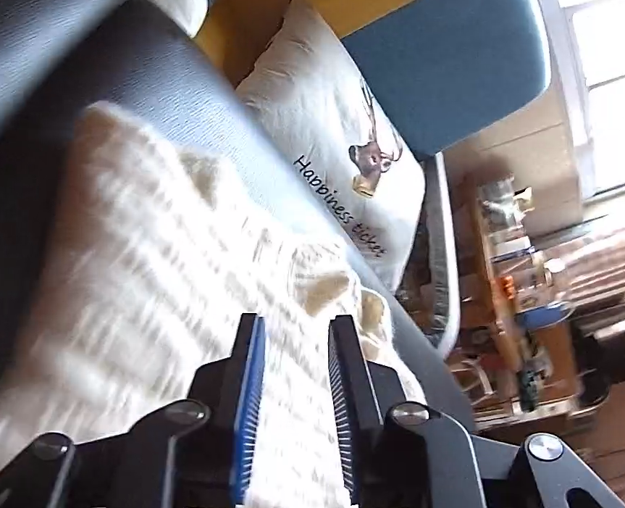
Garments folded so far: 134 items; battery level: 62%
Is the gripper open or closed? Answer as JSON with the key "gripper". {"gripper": "open"}
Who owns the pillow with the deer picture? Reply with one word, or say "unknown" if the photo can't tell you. Unknown
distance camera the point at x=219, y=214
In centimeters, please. 22.4 cm
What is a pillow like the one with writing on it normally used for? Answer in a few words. Resting or leaning against
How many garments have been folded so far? So far, 134 items have been folded.
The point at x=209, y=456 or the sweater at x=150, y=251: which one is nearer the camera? the point at x=209, y=456
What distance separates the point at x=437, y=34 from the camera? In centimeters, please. 74.6 cm
